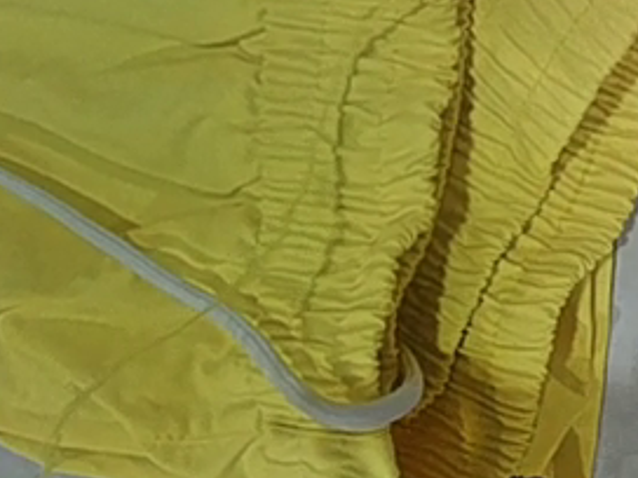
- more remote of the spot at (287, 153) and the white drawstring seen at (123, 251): the white drawstring seen at (123, 251)
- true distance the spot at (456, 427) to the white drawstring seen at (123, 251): 11 cm
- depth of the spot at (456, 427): 21 cm
